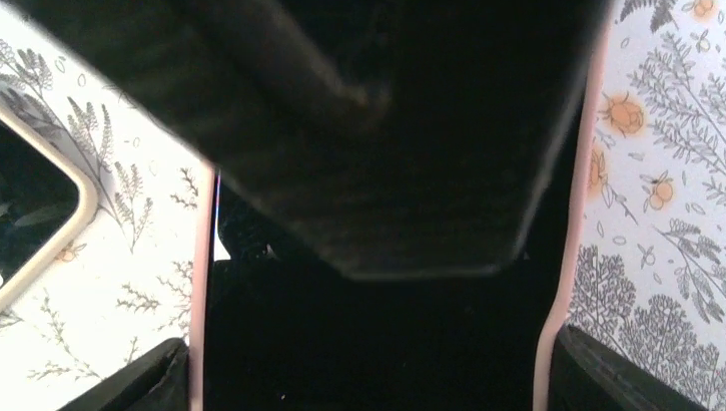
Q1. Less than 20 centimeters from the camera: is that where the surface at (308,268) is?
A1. yes

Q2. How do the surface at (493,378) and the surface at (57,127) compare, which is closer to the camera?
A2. surface at (493,378)

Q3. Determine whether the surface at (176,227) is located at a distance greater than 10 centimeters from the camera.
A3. yes

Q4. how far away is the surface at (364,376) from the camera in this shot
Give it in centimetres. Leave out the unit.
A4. 9.3

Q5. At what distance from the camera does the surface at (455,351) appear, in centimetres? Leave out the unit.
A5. 9.4

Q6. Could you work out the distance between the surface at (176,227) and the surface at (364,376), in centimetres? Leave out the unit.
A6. 12.4

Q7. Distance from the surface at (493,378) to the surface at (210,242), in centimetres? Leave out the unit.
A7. 6.8

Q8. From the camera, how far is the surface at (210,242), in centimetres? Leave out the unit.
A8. 9.4

